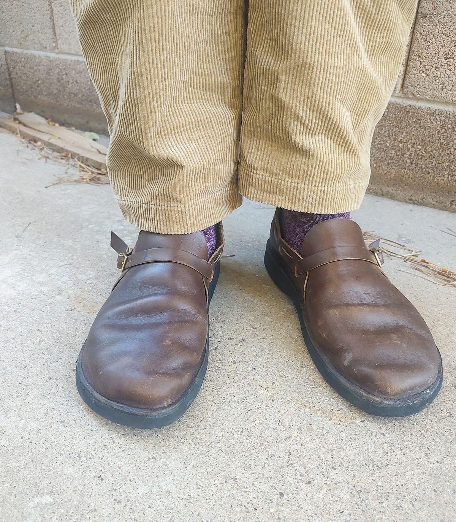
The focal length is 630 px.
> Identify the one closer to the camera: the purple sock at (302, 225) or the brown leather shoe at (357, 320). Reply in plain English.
It's the brown leather shoe.
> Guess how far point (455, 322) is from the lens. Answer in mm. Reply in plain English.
644 mm, roughly.
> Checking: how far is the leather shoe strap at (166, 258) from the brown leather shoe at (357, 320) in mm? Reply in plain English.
It's about 184 mm.
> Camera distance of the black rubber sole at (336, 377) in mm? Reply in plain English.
It's roughly 550 mm from the lens.
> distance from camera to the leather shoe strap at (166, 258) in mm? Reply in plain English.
Close to 586 mm.
